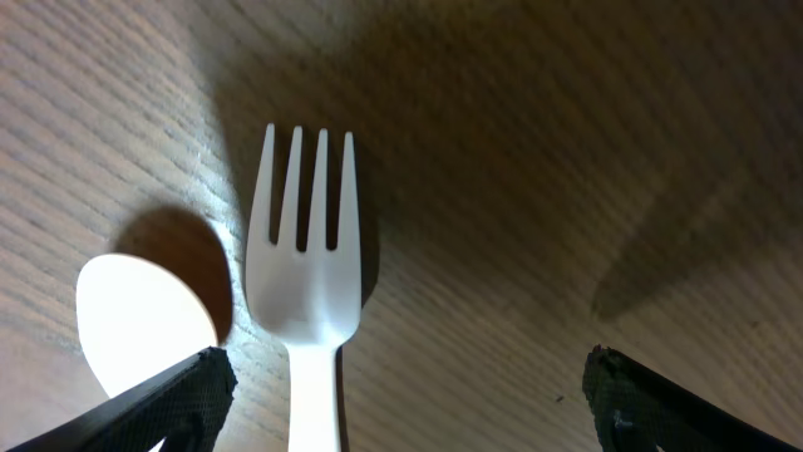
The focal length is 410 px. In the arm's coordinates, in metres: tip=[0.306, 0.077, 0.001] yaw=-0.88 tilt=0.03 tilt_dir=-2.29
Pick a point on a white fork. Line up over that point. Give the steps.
White fork: at (303, 284)
Going straight down, the gripper lands at: (401, 330)
Offset right in the image ~ -0.021 m
Offset up in the image ~ 0.021 m
Image right, in the arm's axes = (cos(yaw), sin(yaw)) = (cos(-0.88), sin(-0.88)) = (0.637, -0.771)
Image up, in the arm's axes = (-sin(yaw), cos(yaw)) = (0.771, 0.637)
Move = offset right * image right + offset up * image up = -0.021 * (0.637, -0.771) + 0.021 * (0.771, 0.637) = (0.003, 0.030) m
Goal = tip + move = (0.306, 0.077) + (0.003, 0.030) = (0.309, 0.107) m
Length of the move = sqrt(0.003**2 + 0.030**2) = 0.030 m
Lined up before the move (within 0.02 m)? 0.030 >= 0.02, so no
